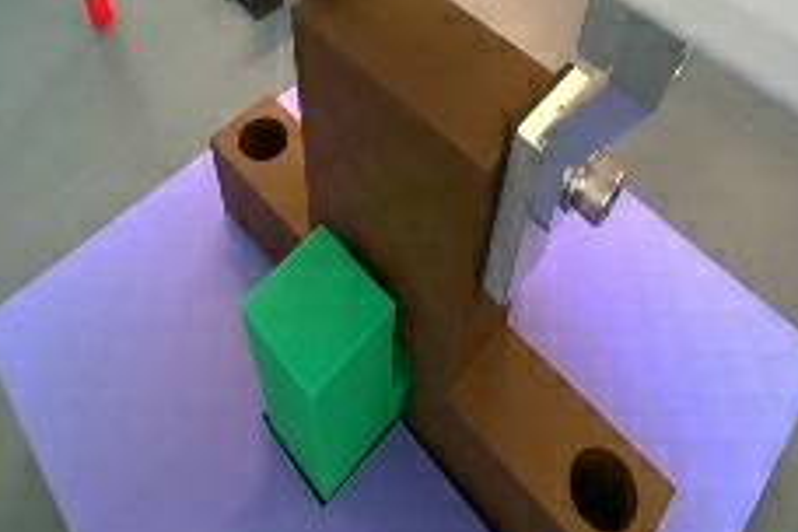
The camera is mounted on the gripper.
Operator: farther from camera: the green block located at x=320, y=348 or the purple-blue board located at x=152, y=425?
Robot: My answer is the purple-blue board.
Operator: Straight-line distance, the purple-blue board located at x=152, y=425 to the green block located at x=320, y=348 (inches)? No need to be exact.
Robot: I'd say 3 in.
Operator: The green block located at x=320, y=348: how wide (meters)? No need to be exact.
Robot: About 0.06 m.
